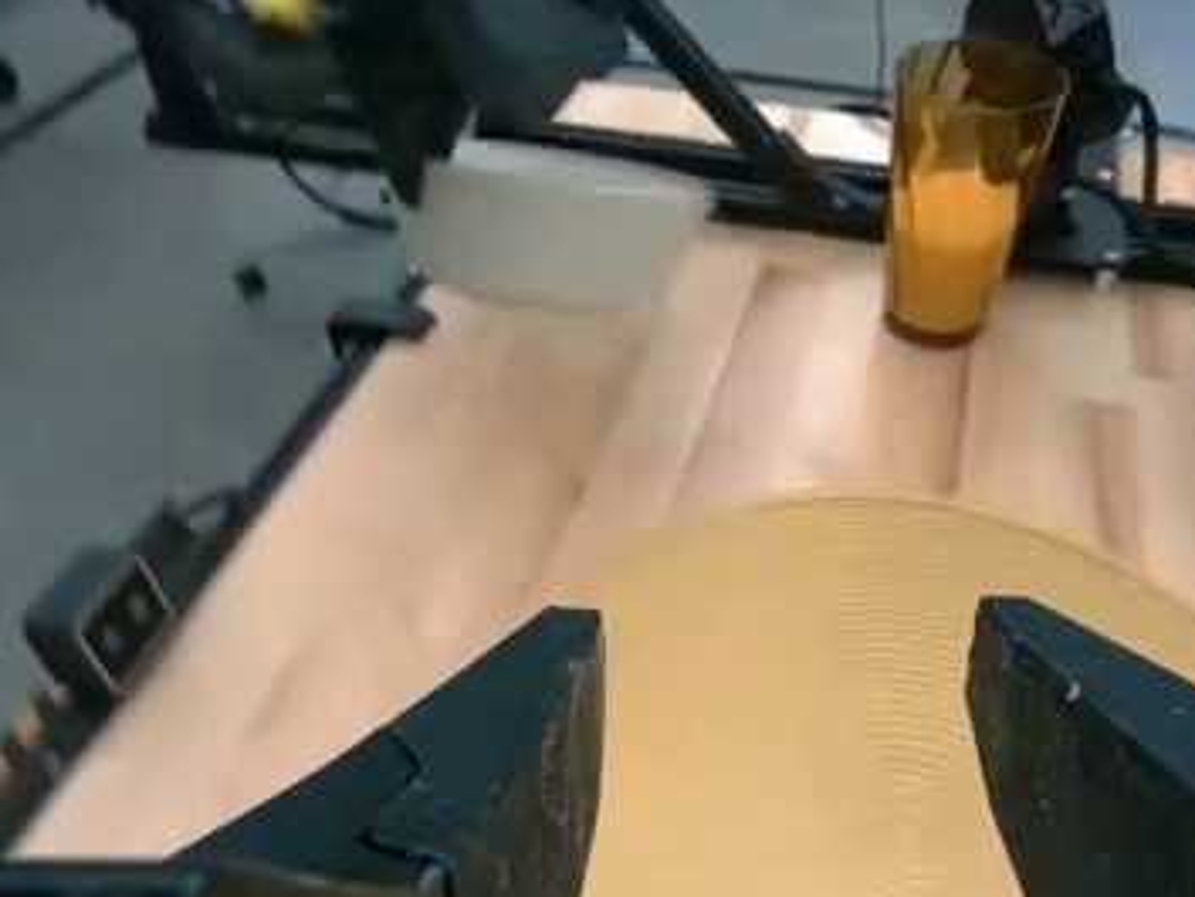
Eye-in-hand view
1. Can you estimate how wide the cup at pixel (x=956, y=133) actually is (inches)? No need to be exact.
~3 in.
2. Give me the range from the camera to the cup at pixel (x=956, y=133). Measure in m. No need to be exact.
~0.56 m.
